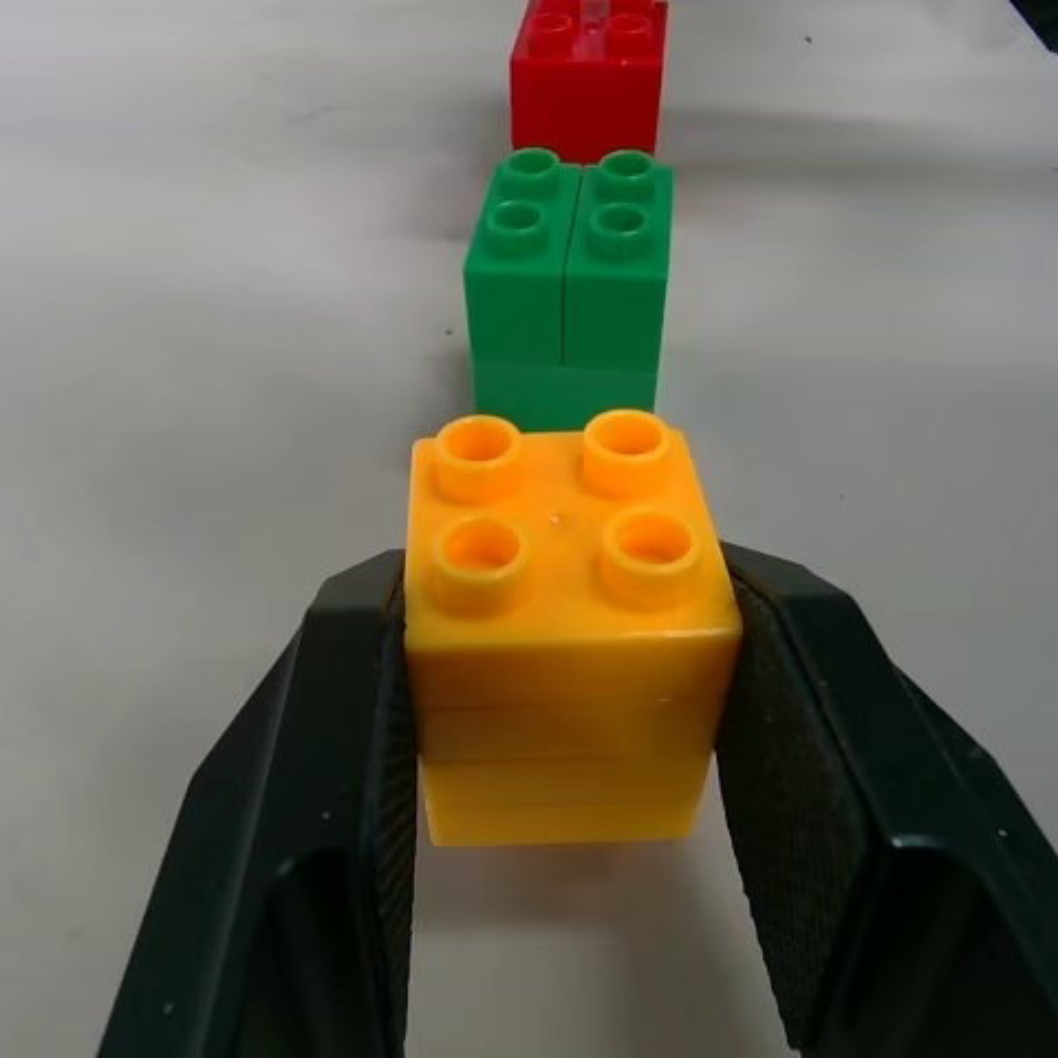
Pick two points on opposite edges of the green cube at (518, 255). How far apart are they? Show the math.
True size ≈ 1.5 cm
Edge pixels: (471, 250), (565, 260)
Apparent size = √((565 - 471)² + (260 - 250)²) = 95 px
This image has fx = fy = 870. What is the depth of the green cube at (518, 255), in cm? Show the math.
Depth = focal length · true size / apparent size = 870 · 1.5 / 95 = 13.7 cm
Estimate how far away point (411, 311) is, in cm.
18.2
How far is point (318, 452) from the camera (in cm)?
15.8
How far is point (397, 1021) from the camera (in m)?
0.069
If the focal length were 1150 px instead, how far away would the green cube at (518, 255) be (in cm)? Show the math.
Depth = focal length · true size / apparent size = 1150 · 1.5 / 95 = 18.2 cm
